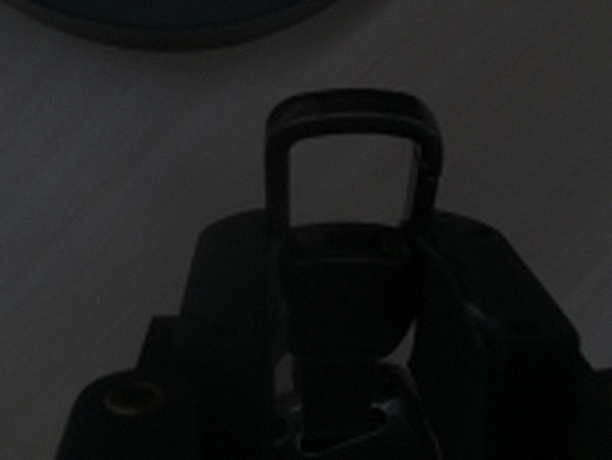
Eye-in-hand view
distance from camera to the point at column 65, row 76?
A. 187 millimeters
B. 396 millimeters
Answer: A.
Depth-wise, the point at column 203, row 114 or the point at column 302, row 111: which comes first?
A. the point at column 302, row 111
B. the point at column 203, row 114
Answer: A.
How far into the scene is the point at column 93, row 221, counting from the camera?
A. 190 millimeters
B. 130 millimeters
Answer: A.
